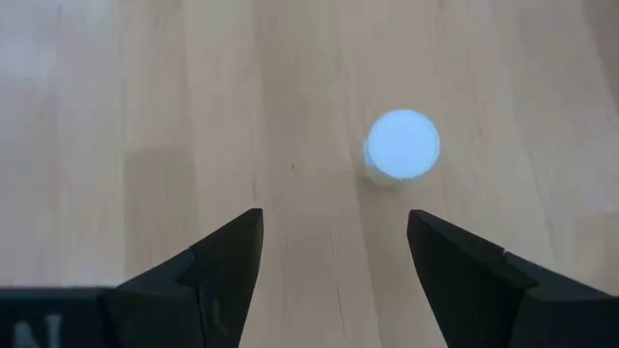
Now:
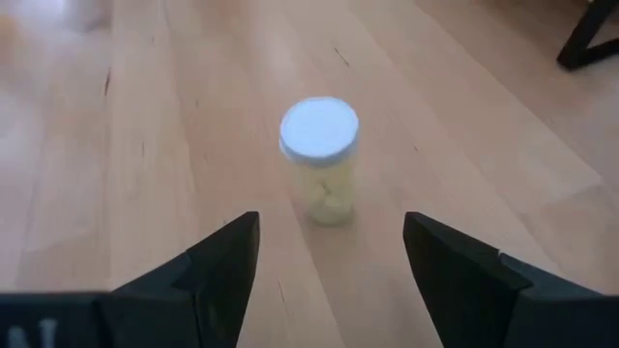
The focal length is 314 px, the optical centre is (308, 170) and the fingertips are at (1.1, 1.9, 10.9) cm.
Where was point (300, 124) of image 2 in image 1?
[385, 137]
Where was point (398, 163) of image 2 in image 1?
[457, 144]
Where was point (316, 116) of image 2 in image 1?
[401, 133]
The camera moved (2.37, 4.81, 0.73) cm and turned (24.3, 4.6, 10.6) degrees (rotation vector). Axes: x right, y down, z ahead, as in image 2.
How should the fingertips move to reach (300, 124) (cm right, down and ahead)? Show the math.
Match in image 1: (385, 137)
Lens distortion: small
Corrected for the turn = (385, 137) rotated by (-24.3, -4.6, -10.6) degrees = (366, 261)
Parallax in y = 261 - 124 = 137 px
Pixels from centre = 261 - 170 = 91 px
Depth = (focal length · move down - pixels from centre · move ahead) / parallax = (314 · 4.81 - 91 · 0.73) / 137 = (1510.34 - 66.43) / 137 = 1443.91 / 137 = 10.5 cm
Right of the camera = (x - centre x) · depth / focal length = (300 - 308) · 10.5 / 314 = -0.3 cm
Down from the camera = (y - centre y) · depth / focal length = (124 - 170) · 10.5 / 314 = -1.5 cm
From the fingertips = (right, down, depth) - fingertips = (-0.3, -1.5, 10.5) - (1.1, 1.9, 10.9) = (-1.4, -3.4, -0.4) cm
Between the fingers? no
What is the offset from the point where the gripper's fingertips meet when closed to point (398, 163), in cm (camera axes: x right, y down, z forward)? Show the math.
Match in image 1: (457, 144)
Lens distortion: small
Corrected for the turn = (457, 144) rotated by (-24.3, -4.6, -10.6) degrees = (437, 254)
Parallax in y = 254 - 163 = 91 px
Pixels from centre = 254 - 170 = 84 px
Depth = (focal length · move down - pixels from centre · move ahead) / parallax = (314 · 4.81 - 84 · 0.73) / 91 = (1510.34 - 61.32) / 91 = 1449.02 / 91 = 15.9 cm
Right of the camera = (x - centre x) · depth / focal length = (398 - 308) · 15.9 / 314 = 4.6 cm
Down from the camera = (y - centre y) · depth / focal length = (163 - 170) · 15.9 / 314 = -0.4 cm
From the fingertips = (right, down, depth) - fingertips = (4.6, -0.4, 15.9) - (1.1, 1.9, 10.9) = (3.5, -2.3, 5.0) cm
Between the fingers? no
